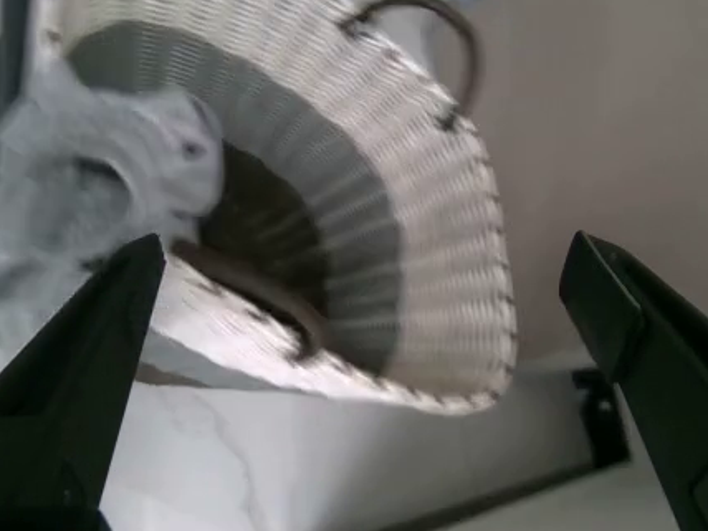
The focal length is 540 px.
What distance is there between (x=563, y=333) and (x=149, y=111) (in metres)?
0.941

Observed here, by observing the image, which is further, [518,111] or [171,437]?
[518,111]

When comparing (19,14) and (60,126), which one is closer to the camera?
(60,126)

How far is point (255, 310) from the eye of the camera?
35.1 centimetres

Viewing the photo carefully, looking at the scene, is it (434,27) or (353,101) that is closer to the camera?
(353,101)

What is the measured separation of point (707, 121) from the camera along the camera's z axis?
85.9cm

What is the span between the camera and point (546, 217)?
107.8 cm

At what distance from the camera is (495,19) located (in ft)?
3.848

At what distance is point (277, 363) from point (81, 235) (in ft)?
0.621

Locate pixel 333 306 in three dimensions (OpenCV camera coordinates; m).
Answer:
(-0.030, 0.056, 0.737)

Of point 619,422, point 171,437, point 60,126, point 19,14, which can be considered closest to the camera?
point 60,126

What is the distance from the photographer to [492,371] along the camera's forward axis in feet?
1.664

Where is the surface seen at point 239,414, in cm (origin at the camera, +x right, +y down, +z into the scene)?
(-17.7, 22.7, 80.9)

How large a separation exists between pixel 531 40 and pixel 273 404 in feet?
2.870

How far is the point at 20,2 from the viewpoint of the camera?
37.8 cm

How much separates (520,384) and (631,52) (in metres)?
0.685

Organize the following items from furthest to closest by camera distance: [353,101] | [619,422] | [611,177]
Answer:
1. [619,422]
2. [611,177]
3. [353,101]

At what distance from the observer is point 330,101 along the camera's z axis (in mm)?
614

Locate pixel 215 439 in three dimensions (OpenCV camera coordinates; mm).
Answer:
(-205, 257, 780)

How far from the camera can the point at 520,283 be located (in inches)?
43.52

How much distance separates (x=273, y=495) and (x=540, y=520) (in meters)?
0.435

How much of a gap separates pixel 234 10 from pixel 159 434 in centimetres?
55.7

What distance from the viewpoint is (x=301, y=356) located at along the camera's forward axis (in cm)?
37.9
